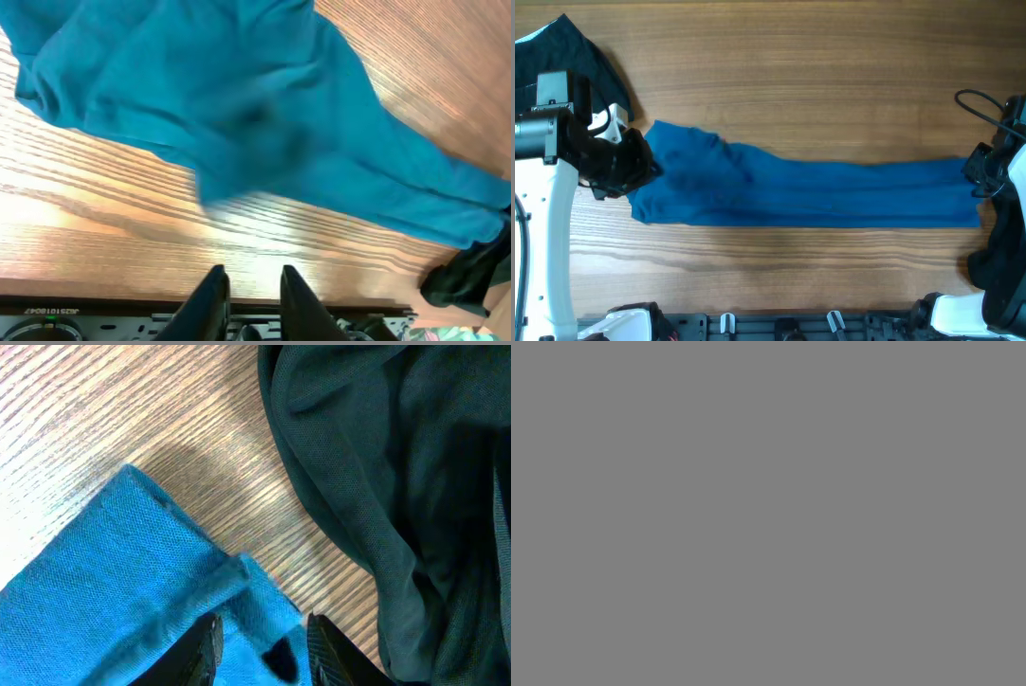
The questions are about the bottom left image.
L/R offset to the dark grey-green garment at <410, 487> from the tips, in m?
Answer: 0.074 m to the right
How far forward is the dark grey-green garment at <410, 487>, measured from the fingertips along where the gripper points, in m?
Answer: 0.076 m
